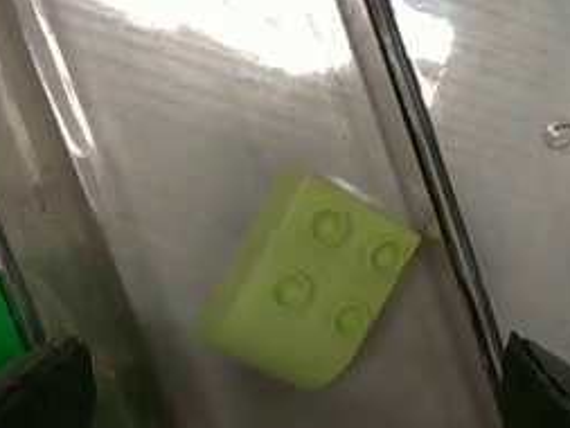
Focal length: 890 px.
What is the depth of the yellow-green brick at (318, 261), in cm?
20.7
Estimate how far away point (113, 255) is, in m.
0.220
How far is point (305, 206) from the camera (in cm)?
19.7
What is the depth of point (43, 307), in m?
0.167
